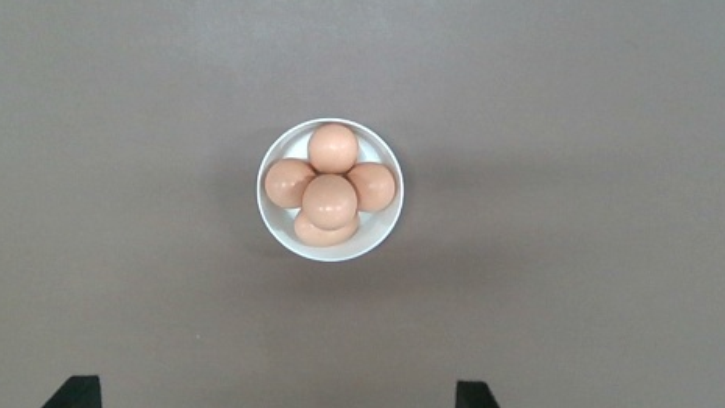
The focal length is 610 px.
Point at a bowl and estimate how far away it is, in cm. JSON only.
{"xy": [273, 226], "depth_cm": 50.5}
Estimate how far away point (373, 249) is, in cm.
54.7
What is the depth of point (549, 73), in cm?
51.3
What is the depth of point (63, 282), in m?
0.56
